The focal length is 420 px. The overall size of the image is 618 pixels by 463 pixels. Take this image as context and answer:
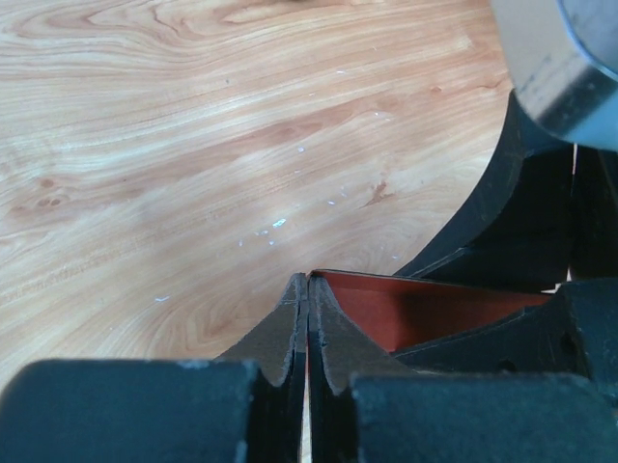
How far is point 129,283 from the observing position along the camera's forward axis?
21.6 centimetres

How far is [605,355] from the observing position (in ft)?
0.235

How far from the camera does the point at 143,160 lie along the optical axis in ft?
0.779

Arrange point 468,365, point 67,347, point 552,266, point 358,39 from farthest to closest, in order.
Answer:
point 358,39 → point 67,347 → point 552,266 → point 468,365

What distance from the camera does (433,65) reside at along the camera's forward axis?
0.337 metres

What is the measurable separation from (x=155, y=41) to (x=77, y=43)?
4.5 centimetres

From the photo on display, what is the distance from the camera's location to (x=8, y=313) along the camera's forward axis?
19.5cm

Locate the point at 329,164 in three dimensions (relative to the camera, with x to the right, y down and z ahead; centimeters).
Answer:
(1.4, -4.4, 27.7)

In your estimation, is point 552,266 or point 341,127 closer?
point 552,266

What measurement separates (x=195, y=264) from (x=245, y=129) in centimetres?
9.3

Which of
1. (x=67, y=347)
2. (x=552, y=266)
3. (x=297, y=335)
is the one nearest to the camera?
(x=297, y=335)

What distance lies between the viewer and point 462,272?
0.152 meters

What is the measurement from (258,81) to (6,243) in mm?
173

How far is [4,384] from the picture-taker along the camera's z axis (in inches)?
7.32

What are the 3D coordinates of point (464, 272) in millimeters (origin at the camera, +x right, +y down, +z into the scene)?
(57, 15, 152)

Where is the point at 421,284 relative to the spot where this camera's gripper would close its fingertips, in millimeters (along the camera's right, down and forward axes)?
(44, 1, 11)

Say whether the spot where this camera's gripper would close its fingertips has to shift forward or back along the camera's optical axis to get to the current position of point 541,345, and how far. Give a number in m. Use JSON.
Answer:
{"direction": "back", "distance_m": 0.053}

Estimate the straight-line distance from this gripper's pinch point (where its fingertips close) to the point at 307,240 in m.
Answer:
0.106

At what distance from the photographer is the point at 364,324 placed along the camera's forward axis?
0.160 metres

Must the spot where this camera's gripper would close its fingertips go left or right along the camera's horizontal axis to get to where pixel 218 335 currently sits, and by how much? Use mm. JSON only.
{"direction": "left", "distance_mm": 48}

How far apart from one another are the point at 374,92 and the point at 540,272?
0.199 metres

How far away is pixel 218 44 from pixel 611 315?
272 millimetres

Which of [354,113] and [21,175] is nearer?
[21,175]

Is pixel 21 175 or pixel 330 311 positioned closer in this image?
pixel 330 311

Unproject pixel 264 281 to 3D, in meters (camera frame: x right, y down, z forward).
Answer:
(-0.026, 0.028, 0.238)

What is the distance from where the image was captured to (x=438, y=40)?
0.348 m
